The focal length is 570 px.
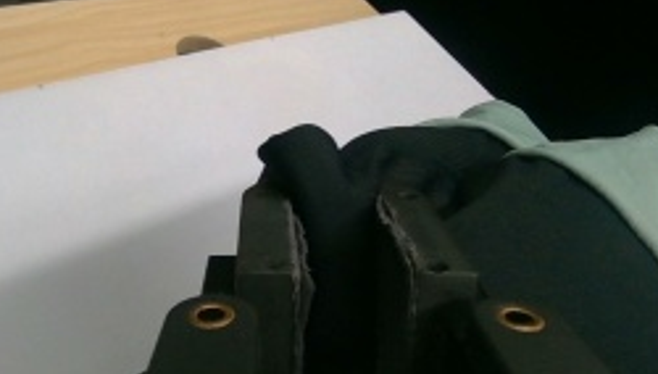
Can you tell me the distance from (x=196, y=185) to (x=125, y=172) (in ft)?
0.141

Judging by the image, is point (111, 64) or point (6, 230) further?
point (111, 64)

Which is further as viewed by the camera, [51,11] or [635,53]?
[635,53]

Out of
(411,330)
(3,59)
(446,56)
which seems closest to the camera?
(411,330)

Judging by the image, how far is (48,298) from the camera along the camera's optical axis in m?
0.260

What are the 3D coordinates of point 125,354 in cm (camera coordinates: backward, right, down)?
(-26.1, -9.6, 7.9)

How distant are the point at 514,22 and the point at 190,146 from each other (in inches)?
35.51

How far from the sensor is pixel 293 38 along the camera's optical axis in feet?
1.601

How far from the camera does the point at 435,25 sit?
1253 mm

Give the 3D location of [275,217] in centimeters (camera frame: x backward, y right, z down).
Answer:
(-8.9, -0.9, 0.5)

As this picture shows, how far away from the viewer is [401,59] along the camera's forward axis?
54.7cm

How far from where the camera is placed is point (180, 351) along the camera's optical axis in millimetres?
61

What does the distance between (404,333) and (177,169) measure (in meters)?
0.286

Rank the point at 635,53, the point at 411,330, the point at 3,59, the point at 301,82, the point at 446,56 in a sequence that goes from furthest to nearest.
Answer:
1. the point at 635,53
2. the point at 446,56
3. the point at 301,82
4. the point at 3,59
5. the point at 411,330

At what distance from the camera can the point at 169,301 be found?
28.9 centimetres

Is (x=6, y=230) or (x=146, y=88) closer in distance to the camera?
(x=6, y=230)

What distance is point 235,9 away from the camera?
0.516 metres

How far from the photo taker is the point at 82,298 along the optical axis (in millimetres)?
268

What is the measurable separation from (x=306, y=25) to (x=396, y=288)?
0.501m

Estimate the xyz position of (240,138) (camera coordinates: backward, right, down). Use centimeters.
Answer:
(-38.5, -6.0, -3.3)

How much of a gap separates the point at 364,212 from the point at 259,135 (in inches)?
12.08

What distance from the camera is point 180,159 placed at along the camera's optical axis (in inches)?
13.77

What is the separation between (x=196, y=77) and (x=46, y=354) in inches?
8.76
